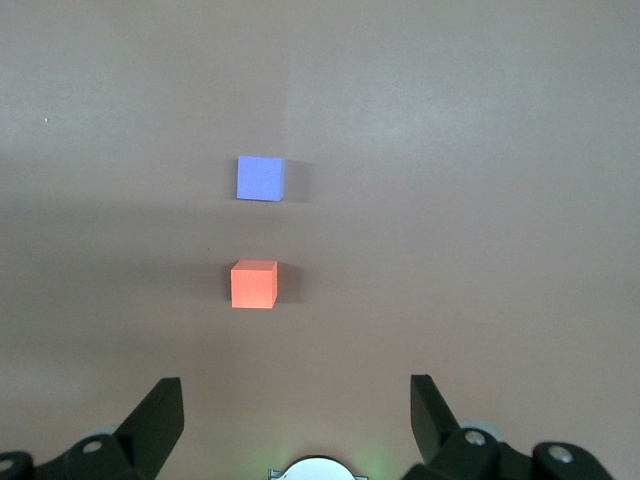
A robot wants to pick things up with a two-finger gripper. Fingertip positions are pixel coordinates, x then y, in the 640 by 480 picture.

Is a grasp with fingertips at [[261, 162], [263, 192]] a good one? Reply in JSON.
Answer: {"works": false, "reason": "too_narrow"}

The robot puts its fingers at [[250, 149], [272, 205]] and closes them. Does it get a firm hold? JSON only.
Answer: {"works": true}

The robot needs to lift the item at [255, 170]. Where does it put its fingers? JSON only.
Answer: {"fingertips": [[236, 176], [291, 179]]}

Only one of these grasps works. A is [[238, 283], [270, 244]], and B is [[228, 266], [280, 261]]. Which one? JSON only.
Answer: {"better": "B", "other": "finger_hits_object"}

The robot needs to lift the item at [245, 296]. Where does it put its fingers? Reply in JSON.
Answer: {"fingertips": [[228, 281], [282, 285]]}

